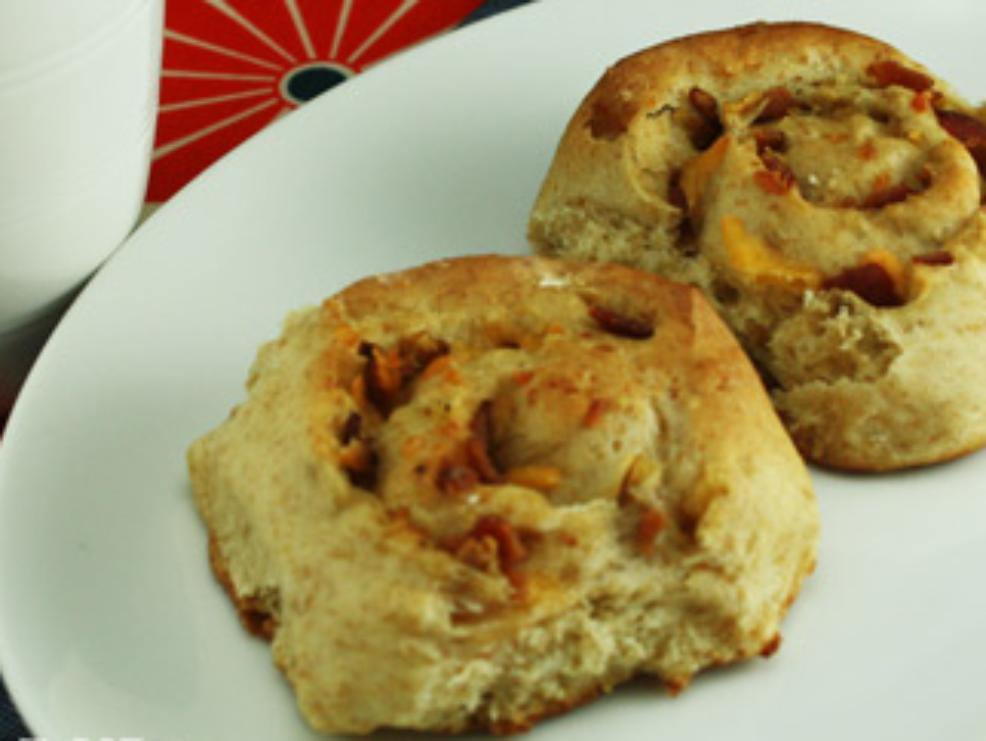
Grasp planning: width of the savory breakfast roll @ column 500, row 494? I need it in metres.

0.078 metres

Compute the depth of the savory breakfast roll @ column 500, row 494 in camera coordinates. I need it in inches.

16.1 inches

